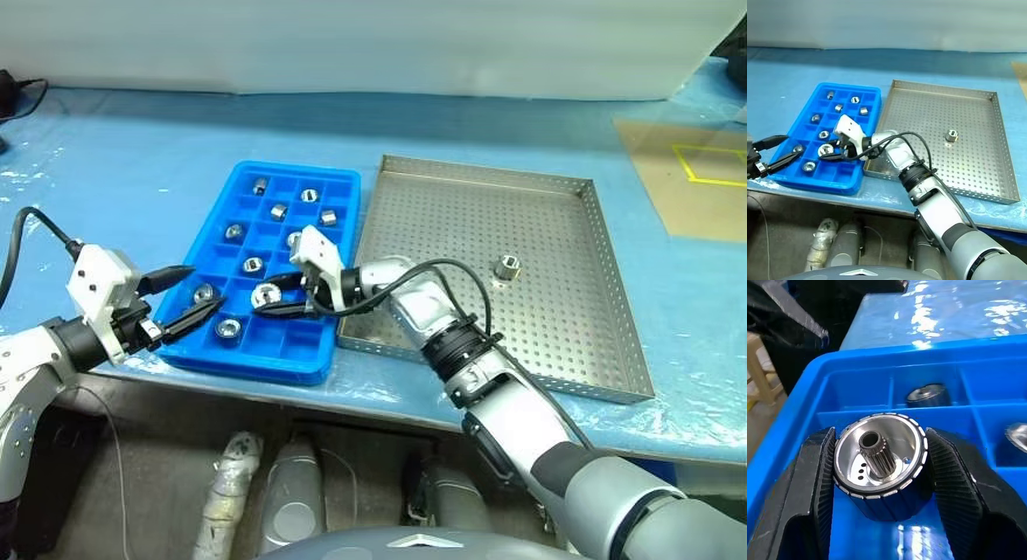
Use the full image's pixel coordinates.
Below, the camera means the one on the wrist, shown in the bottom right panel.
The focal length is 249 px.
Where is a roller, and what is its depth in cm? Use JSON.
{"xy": [880, 465], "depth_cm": 8.6}
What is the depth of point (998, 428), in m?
0.16
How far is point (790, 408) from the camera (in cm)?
16.5
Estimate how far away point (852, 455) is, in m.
0.10
